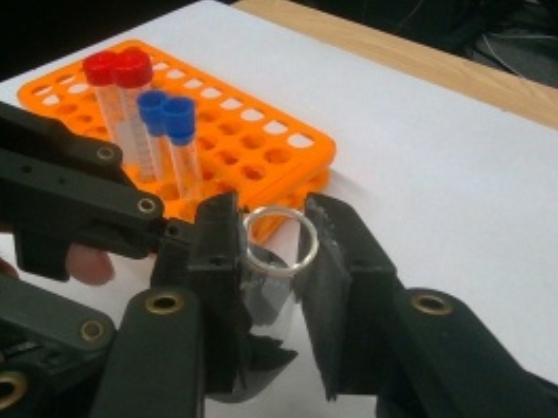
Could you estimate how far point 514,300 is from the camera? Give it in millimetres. Point 514,300 sits about 274 millimetres away.
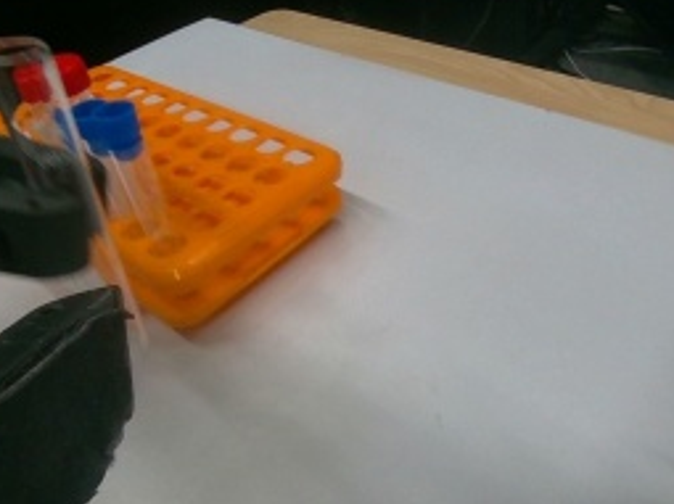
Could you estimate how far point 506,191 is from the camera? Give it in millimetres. Point 506,191 sits about 349 millimetres away.
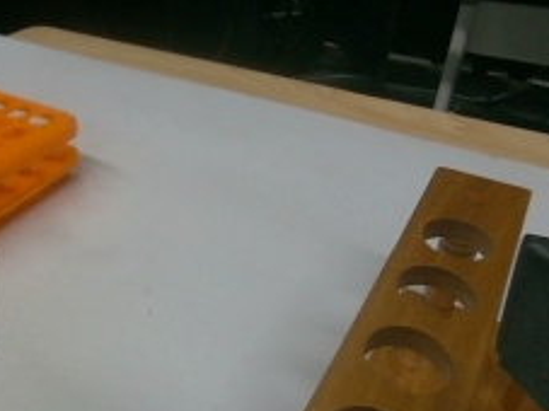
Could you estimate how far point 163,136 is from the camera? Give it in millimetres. Point 163,136 sits about 414 millimetres away.
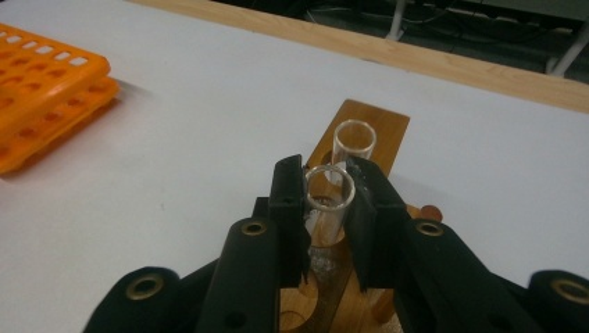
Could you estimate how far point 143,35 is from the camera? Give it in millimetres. Point 143,35 sits about 389 millimetres away.
